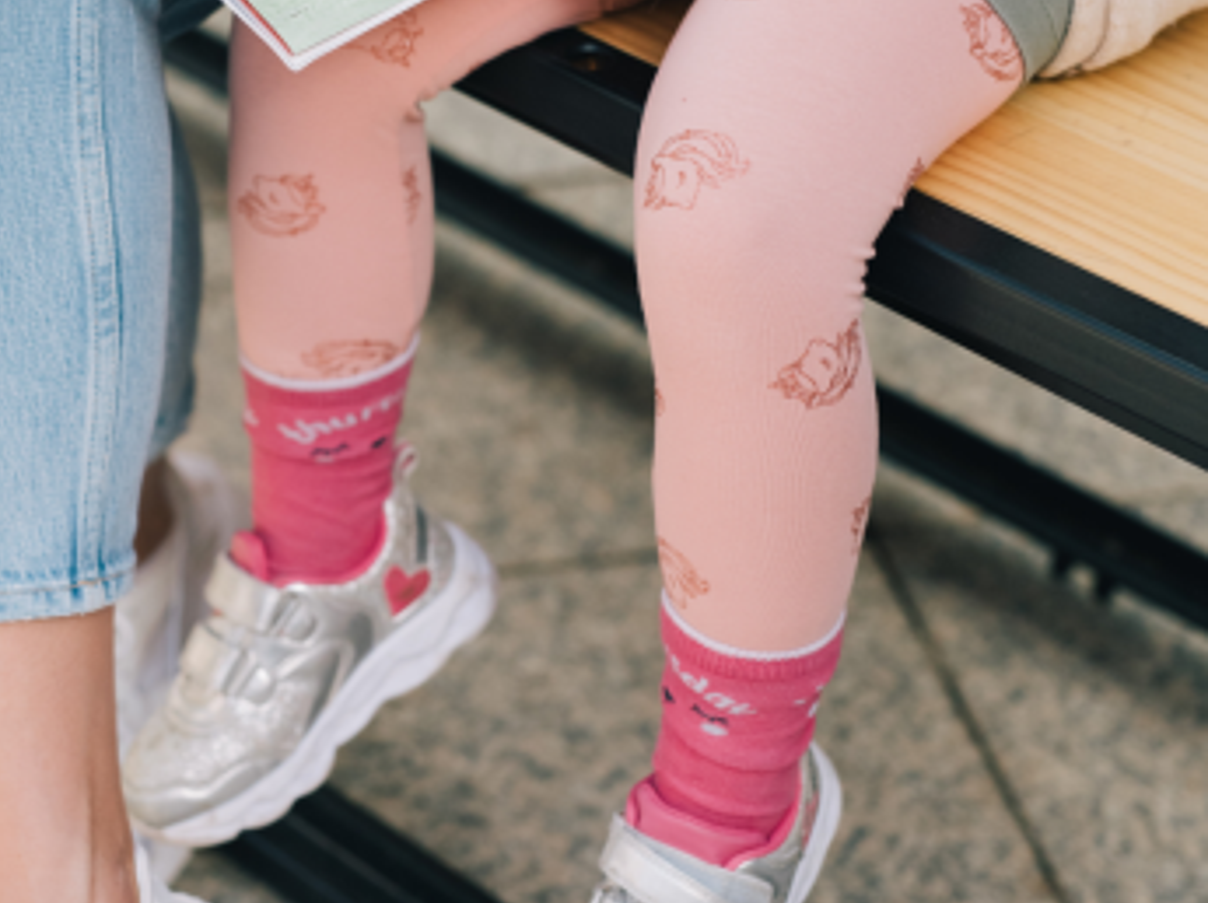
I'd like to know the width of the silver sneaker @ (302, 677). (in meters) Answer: approx. 0.084 m
